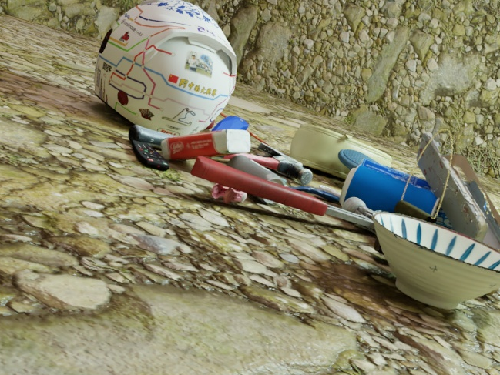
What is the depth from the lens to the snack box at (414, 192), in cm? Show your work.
Edge pixels: (346, 193), (452, 220)
Physical span across the view ≈ 18.8 cm
Span in the image = √((452 - 346)² + (220 - 193)²) = 109 px
Focal length ≈ 710 px
Distance = focal length · physical span / span in the image = 710 · 18.8 / 109 = 122.5 cm
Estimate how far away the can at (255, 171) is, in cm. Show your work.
Edge pixels: (239, 154), (280, 185)
Physical span across the view ≈ 7.5 cm
Span in the image = √((280 - 239)² + (185 - 154)²) = 51 px
Distance = focal length · physical span / span in the image = 710 · 7.5 / 51 = 104.4 cm
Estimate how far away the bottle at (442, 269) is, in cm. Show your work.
Edge pixels: (389, 267), (499, 264)
Physical span across the view ≈ 15.7 cm
Span in the image = √((499 - 389)² + (267 - 264)²) = 110 px
Distance = focal length · physical span / span in the image = 710 · 15.7 / 110 = 101.3 cm
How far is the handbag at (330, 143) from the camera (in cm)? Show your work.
Edge pixels: (295, 132), (390, 165)
Physical span across the view ≈ 21.6 cm
Span in the image = √((390 - 295)² + (165 - 132)²) = 101 px
Distance = focal length · physical span / span in the image = 710 · 21.6 / 101 = 151.8 cm
